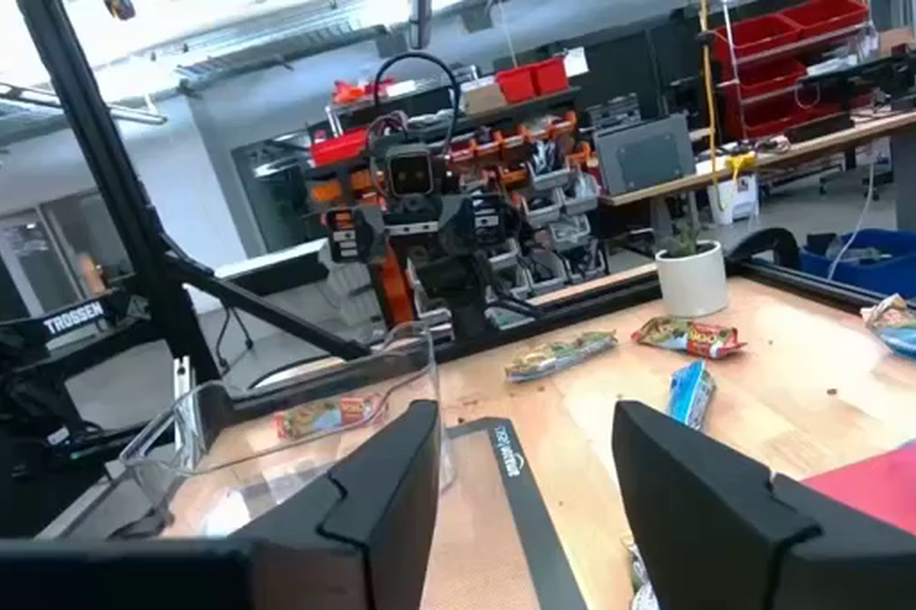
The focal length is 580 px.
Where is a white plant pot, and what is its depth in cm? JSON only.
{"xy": [693, 279], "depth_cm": 66.4}
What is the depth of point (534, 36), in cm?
469.7
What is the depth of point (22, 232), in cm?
452.7
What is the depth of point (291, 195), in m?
4.985
